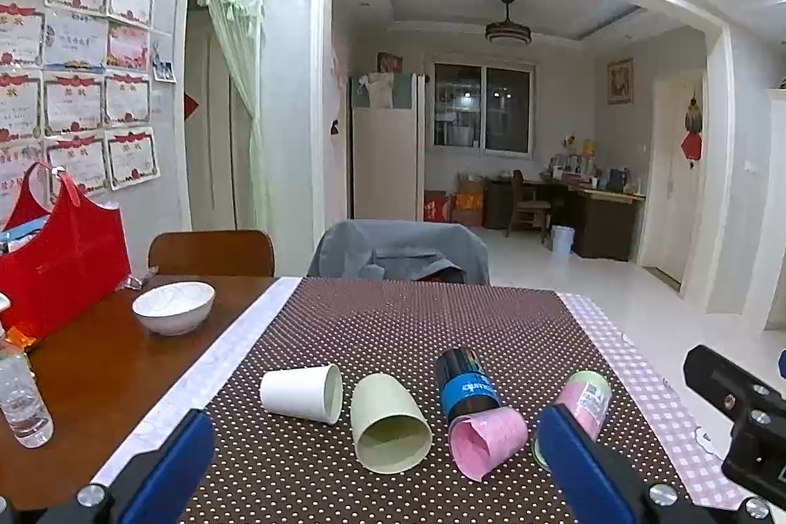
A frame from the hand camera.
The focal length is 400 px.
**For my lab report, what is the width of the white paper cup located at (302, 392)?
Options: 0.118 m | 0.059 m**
0.059 m

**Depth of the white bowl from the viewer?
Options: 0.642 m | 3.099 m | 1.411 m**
0.642 m

